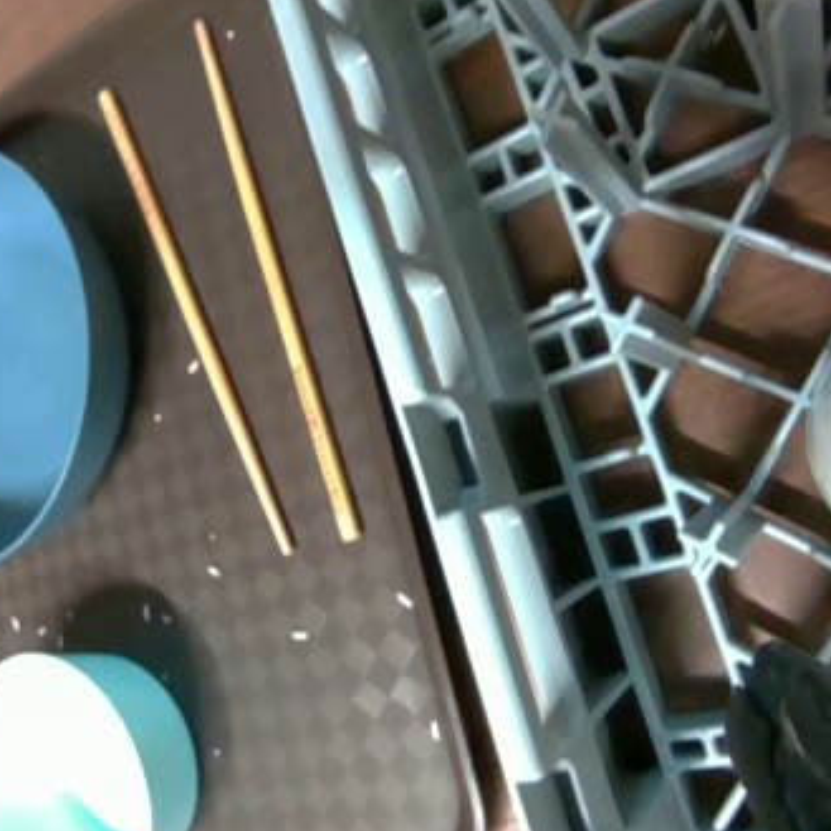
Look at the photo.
Input: How far sideways must you move the gripper to be aligned with the wooden chopstick at pixel column 193, row 314, in millimetres? Roughly is fine.
Output: Left: 58mm
Input: Checking: how far is the wooden chopstick at pixel column 193, row 314 from my camera right now, in millimetres? Roughly is fine.
Output: 366mm
